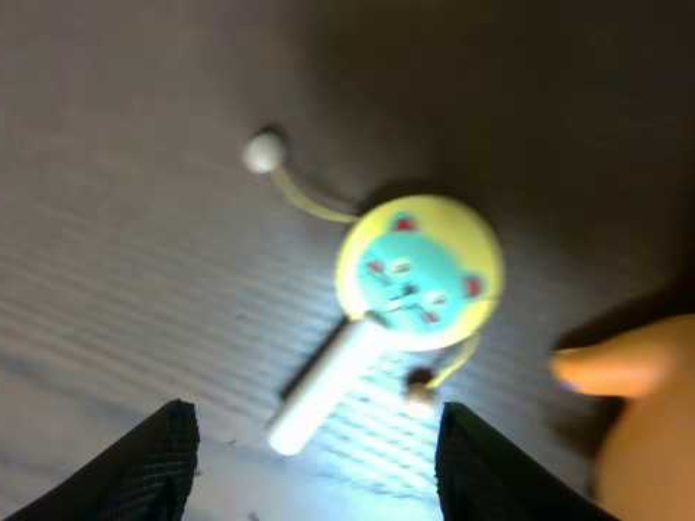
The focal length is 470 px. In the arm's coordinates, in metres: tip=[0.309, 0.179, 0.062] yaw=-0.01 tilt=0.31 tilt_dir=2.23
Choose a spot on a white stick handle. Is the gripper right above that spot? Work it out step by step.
White stick handle: at (329, 387)
Going straight down, the gripper lands at: (345, 320)
Gap right in the picture ≈ -0.005 m
Gap up in the picture ≈ -0.025 m
Picture right, in the arm's axes = (cos(yaw), sin(yaw)) = (cos(-0.01), sin(-0.01)) = (1.000, -0.010)
Picture up, in the arm's axes = (-sin(yaw), cos(yaw)) = (0.010, 1.000)
Move = gap right * picture right + gap up * picture up = -0.005 * (1.000, -0.010) + (-0.025) * (0.010, 1.000) = (-0.005, -0.025) m
Goal = tip + move = (0.309, 0.179) + (-0.005, -0.025) = (0.304, 0.154) m
Distance to move = sqrt((-0.005)^2 + (-0.025)^2) = 0.025 m
Lined up (within 0.02 m)? 0.025 >= 0.02, so no
